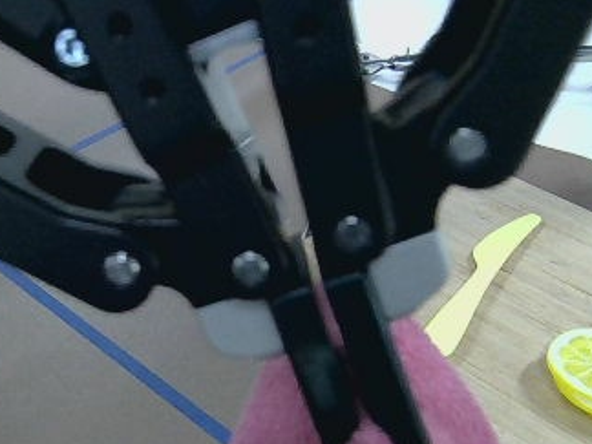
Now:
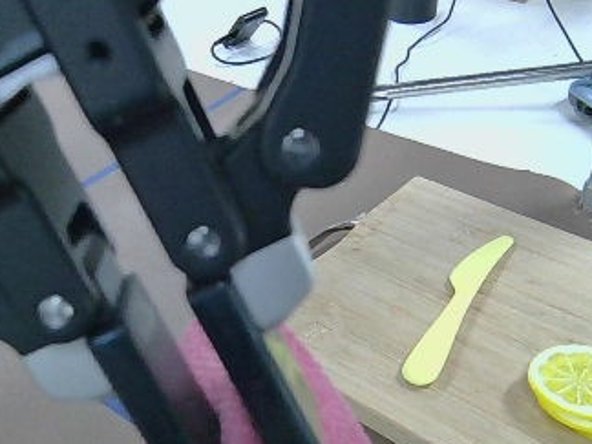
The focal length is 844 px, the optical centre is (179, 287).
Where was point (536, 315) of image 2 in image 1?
[559, 296]
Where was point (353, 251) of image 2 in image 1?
hidden
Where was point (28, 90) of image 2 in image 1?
moved
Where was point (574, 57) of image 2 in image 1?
out of view
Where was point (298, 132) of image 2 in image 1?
moved
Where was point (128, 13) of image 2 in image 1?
moved
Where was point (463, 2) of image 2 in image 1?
out of view
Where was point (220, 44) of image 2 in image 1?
hidden
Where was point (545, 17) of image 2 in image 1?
out of view
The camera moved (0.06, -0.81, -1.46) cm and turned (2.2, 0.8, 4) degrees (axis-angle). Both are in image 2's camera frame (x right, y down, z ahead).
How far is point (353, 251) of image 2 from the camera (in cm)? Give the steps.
Match in image 1: hidden, so can't triangulate
Depth by eye ≈ 63.2 cm
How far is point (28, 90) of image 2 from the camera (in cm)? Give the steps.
Match in image 1: it moved, so can't triangulate
Depth by eye ≈ 12.9 cm
